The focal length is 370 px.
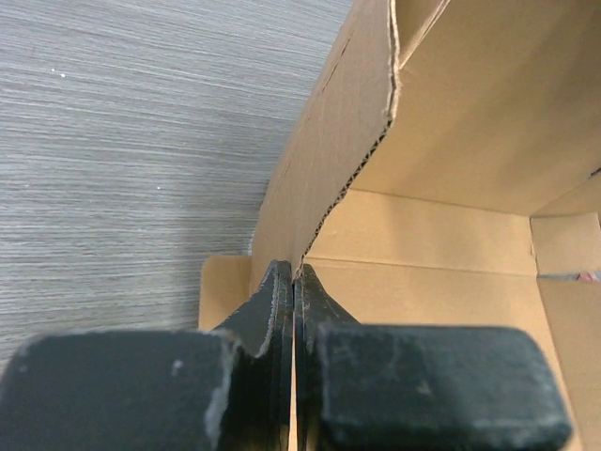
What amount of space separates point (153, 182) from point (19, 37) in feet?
0.42

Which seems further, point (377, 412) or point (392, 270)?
point (392, 270)

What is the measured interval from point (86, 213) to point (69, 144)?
0.05 metres

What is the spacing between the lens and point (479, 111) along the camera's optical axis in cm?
21.4

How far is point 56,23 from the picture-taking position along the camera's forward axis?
0.25m

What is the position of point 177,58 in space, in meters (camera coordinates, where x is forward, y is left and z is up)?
(0.279, 0.094, 0.129)

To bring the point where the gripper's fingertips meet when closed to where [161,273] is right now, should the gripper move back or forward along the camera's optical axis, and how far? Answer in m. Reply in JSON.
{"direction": "forward", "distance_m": 0.065}

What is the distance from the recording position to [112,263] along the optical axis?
0.21 m

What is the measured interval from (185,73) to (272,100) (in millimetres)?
70

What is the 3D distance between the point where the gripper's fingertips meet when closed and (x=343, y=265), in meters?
0.12

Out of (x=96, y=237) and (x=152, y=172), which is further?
(x=152, y=172)

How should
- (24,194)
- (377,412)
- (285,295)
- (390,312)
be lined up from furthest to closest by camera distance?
(390,312) > (24,194) > (285,295) > (377,412)

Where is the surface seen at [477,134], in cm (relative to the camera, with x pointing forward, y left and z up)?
(23.3, -11.2, 5.9)

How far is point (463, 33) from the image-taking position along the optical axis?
172mm

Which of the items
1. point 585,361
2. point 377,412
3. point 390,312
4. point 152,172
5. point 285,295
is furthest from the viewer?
point 585,361

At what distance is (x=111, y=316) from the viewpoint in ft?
0.64

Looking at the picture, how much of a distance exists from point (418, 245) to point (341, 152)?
20.3cm

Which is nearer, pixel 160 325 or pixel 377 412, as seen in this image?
pixel 377 412

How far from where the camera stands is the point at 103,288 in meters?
0.20

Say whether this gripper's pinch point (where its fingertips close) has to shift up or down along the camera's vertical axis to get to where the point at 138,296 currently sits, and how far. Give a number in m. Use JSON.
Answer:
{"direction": "down", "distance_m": 0.020}

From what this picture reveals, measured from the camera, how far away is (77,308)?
191 mm

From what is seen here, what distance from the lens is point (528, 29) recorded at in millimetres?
169

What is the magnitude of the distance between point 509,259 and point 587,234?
59 mm

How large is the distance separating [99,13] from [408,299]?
0.31 m

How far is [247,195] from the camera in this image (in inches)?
10.17

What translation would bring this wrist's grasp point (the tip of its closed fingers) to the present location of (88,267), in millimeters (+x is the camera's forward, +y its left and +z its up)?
(51, 113, -4)

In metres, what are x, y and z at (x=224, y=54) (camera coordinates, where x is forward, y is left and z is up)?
(0.300, 0.063, 0.141)
